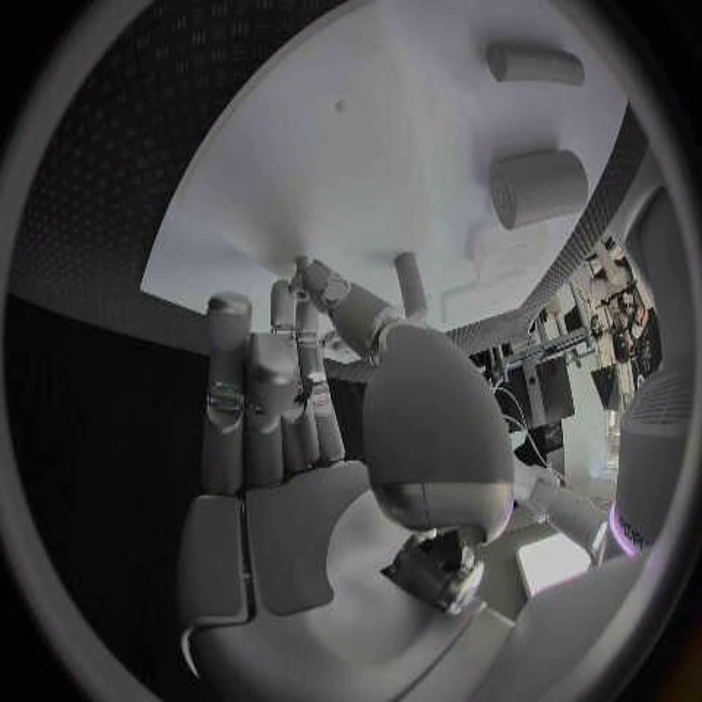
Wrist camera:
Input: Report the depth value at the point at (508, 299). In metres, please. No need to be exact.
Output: About 0.24 metres.
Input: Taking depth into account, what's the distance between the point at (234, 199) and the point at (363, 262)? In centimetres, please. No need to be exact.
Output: About 10 centimetres.
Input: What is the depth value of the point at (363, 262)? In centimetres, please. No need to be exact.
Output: About 15 centimetres.
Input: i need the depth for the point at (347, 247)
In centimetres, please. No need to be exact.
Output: About 13 centimetres.
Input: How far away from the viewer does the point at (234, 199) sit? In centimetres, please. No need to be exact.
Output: About 8 centimetres.
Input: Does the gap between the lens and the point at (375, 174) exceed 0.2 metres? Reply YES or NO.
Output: NO.
